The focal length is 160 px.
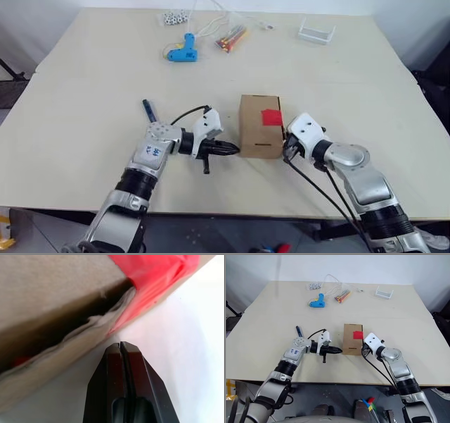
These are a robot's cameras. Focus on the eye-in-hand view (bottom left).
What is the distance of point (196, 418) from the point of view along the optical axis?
10.6 centimetres

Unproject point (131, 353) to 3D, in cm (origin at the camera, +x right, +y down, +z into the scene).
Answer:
(0.9, 0.7, 7.3)

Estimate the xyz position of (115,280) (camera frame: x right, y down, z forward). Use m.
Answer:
(0.001, -0.022, 0.058)

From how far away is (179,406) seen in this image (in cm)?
10.5

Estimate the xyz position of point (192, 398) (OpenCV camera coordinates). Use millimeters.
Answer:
(56, 42, 111)

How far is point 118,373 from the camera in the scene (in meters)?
0.064

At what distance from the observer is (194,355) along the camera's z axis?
0.131 metres

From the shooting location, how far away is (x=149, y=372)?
6.8 cm

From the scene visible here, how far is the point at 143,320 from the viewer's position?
0.390 ft

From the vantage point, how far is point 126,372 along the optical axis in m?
0.067

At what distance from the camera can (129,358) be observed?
0.071 m

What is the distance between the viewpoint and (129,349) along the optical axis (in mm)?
76
